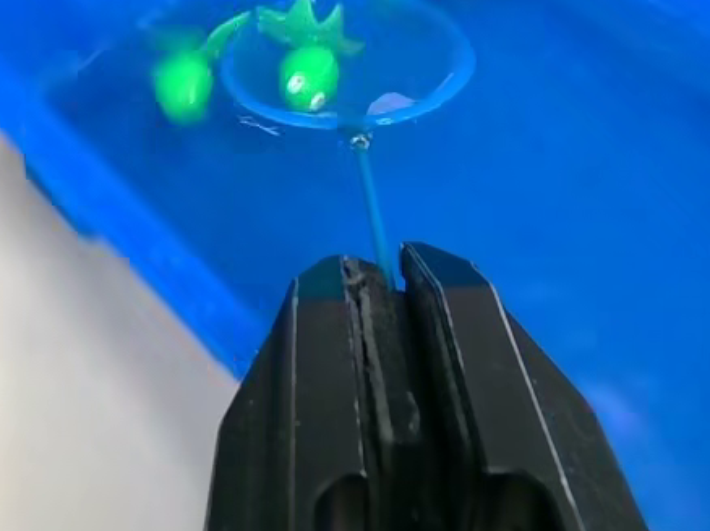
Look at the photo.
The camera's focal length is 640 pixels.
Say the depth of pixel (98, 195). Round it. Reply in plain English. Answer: Somewhere near 5 inches.
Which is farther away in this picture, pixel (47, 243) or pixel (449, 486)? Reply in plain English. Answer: Pixel (47, 243), by depth.
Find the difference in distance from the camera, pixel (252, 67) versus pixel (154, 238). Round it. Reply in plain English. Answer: I'd say 2 inches.
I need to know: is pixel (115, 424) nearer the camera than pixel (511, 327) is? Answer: no
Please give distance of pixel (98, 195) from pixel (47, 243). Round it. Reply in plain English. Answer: 3 inches
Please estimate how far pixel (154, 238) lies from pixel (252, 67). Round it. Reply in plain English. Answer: I'd say 3 inches.
